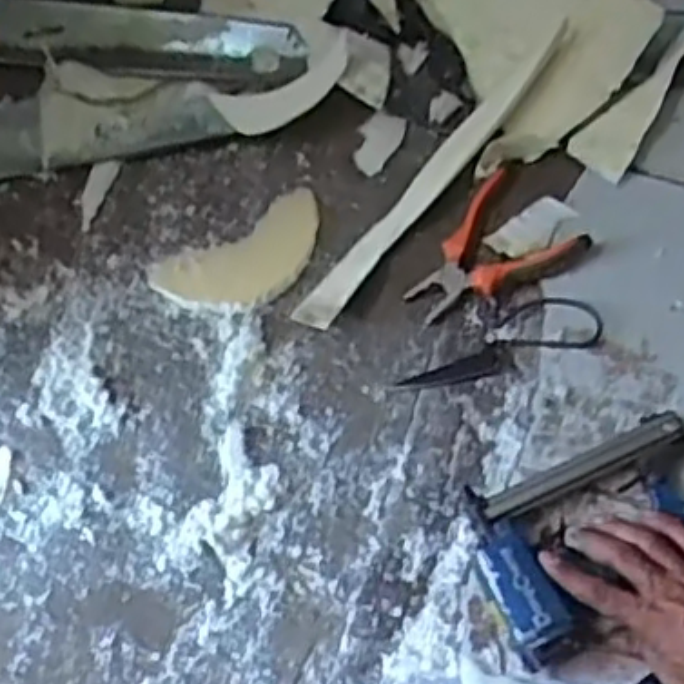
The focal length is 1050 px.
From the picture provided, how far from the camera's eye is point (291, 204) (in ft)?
3.075

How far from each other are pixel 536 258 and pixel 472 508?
0.239 metres

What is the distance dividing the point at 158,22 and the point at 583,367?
50.3 centimetres

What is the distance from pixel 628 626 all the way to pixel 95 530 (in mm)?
418

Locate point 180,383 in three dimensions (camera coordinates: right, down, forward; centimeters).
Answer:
(-13.6, 3.5, 88.4)

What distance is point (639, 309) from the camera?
2.950 ft

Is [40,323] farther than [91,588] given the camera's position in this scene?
Yes

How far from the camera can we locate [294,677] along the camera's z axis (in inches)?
31.40

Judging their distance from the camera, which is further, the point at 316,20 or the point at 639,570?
the point at 316,20

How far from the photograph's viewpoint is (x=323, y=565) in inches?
32.61

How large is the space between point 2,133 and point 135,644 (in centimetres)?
47.8

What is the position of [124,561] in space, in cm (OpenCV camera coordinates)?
(-17.2, 17.4, 83.0)

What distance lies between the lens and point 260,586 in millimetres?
821

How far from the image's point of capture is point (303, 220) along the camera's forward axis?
93.1cm

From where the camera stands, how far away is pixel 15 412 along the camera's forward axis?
2.881 feet

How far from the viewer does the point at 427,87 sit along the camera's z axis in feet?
3.242

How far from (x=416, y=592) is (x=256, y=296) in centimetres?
29.3

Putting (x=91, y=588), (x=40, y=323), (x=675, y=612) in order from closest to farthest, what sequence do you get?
1. (x=675, y=612)
2. (x=91, y=588)
3. (x=40, y=323)

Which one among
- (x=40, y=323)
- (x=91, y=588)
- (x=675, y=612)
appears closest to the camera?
(x=675, y=612)

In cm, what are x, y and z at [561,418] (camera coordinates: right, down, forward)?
(18.1, 6.3, 86.3)

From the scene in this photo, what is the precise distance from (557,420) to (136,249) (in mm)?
393

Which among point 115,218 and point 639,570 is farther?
point 115,218

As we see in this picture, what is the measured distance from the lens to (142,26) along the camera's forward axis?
985mm
